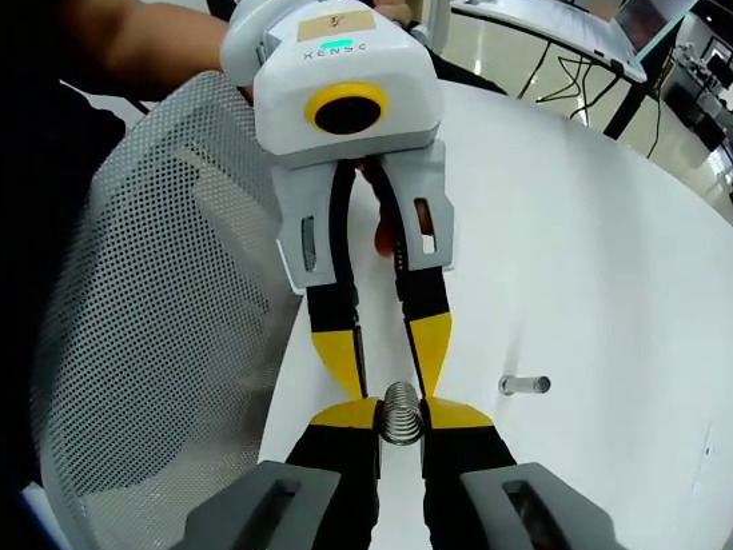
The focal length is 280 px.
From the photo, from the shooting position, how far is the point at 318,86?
0.068 metres

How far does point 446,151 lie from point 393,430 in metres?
0.285

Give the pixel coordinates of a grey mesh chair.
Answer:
(168, 295)

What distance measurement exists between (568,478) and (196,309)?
343 mm

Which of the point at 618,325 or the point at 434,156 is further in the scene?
the point at 618,325

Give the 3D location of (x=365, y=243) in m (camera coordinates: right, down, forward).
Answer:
(-0.001, -0.028, 0.248)

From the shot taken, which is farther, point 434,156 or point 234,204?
point 234,204

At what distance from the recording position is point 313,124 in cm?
8.4

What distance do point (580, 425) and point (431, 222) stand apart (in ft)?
0.723

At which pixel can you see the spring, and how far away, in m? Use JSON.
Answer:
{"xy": [403, 414], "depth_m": 0.098}

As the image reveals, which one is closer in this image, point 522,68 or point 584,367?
point 584,367

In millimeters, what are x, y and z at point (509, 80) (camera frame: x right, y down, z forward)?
(901, -1286, 1349)

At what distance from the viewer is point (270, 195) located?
0.234 metres

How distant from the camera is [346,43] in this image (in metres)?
0.064

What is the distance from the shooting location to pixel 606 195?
25.1 cm

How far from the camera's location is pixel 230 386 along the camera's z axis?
0.231 metres

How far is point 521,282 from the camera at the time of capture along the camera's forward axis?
0.726 feet

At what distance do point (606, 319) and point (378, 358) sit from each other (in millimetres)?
223

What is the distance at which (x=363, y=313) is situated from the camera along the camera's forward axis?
0.224m
